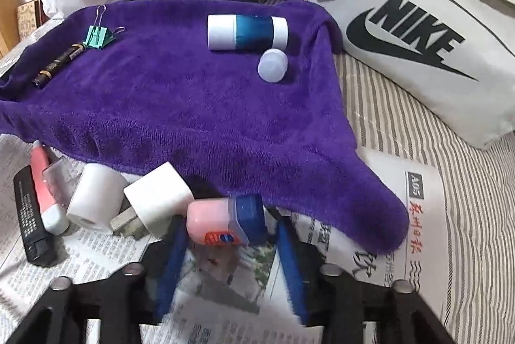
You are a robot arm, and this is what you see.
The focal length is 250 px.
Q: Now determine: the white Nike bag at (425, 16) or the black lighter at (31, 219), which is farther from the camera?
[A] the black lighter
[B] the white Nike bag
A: [B] the white Nike bag
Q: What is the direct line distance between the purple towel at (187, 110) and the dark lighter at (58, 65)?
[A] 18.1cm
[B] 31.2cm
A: [A] 18.1cm
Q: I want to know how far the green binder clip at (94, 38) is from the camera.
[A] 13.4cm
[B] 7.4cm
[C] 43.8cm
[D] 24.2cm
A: [D] 24.2cm
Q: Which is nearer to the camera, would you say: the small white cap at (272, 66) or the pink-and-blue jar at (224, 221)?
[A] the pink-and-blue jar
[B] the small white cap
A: [A] the pink-and-blue jar
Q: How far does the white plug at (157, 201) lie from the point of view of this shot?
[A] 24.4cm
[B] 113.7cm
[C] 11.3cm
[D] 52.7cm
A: [C] 11.3cm
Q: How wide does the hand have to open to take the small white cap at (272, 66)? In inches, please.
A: 0.9in
